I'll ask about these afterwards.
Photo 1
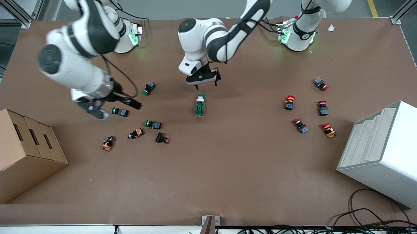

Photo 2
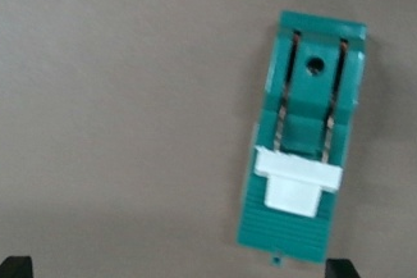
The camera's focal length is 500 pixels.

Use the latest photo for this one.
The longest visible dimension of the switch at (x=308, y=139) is 12.3 centimetres.
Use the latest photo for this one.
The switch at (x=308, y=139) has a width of 4.4 centimetres.
